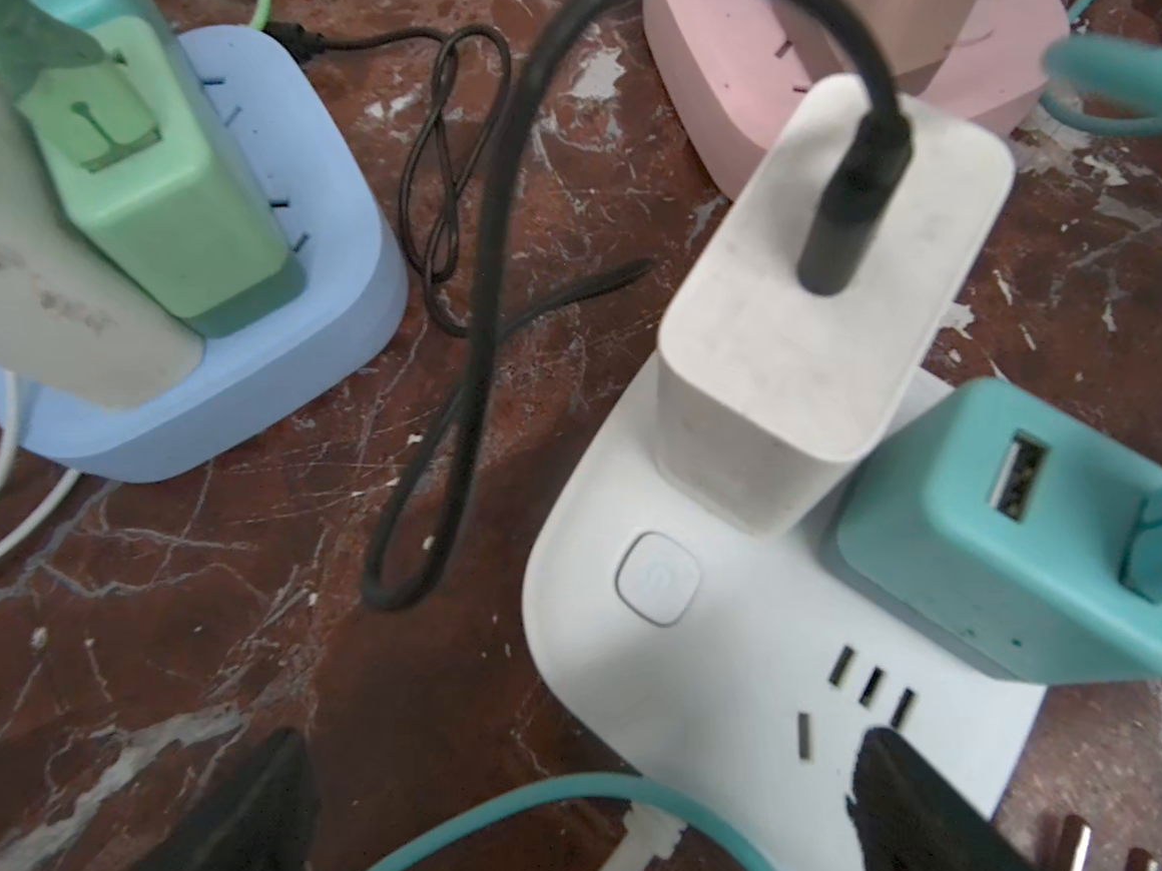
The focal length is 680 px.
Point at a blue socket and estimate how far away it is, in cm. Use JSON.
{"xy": [304, 309], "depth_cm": 15.8}
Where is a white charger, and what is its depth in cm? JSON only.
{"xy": [824, 309], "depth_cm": 9.1}
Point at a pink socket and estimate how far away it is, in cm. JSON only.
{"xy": [699, 59], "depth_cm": 17.8}
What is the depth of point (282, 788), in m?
0.086
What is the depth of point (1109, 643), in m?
0.090
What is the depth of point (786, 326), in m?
0.091
